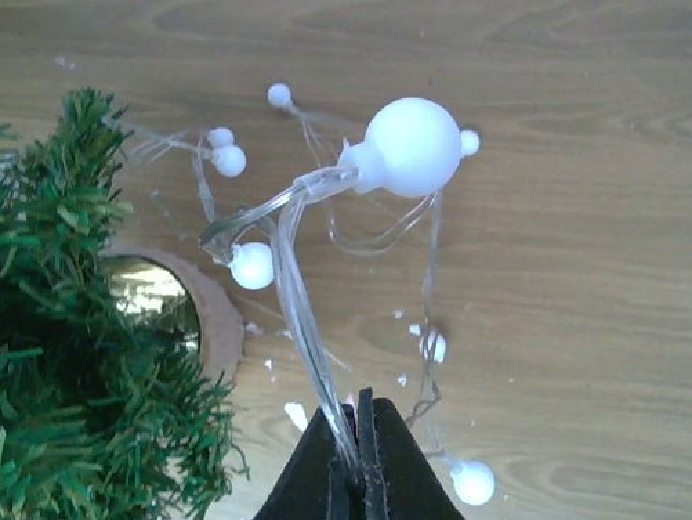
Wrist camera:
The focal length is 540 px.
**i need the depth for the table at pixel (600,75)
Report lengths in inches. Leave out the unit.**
12.7

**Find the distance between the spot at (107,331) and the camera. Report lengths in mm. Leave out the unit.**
181

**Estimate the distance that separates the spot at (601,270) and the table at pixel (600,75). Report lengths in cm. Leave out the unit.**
12.0

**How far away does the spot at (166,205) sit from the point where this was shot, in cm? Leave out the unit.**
38.0

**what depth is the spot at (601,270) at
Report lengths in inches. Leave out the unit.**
12.3

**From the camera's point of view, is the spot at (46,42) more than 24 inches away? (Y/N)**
N

